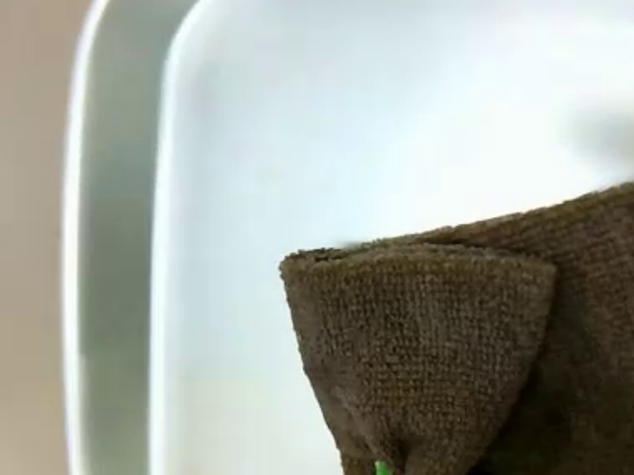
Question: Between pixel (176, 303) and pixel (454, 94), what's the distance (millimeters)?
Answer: 104

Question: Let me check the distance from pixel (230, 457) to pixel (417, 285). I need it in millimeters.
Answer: 99

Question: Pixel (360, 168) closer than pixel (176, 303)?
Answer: Yep.

